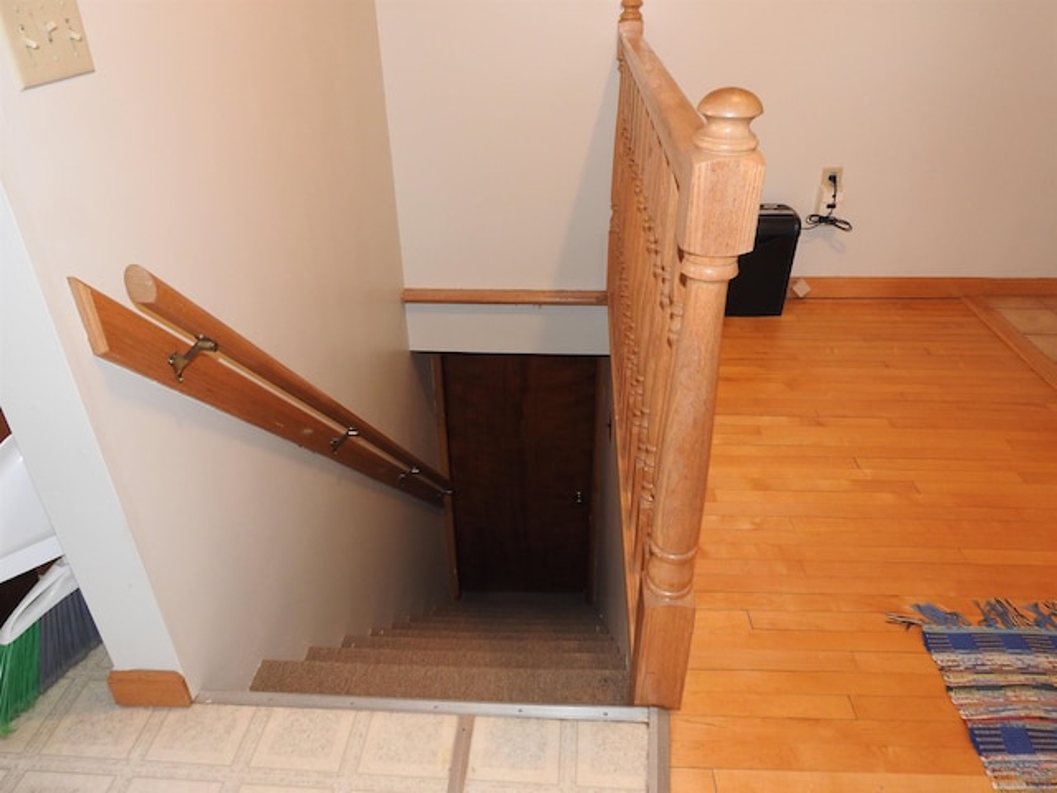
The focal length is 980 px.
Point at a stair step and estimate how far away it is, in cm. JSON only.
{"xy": [443, 681], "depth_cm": 232.6}
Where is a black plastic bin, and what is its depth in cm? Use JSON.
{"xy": [765, 265], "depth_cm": 328.3}
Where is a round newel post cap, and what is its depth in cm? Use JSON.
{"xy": [729, 121], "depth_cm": 139.9}
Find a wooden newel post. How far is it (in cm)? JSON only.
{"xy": [692, 380], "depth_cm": 157.3}
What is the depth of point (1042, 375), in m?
2.985
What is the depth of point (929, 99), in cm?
318.2
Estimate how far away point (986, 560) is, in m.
2.304
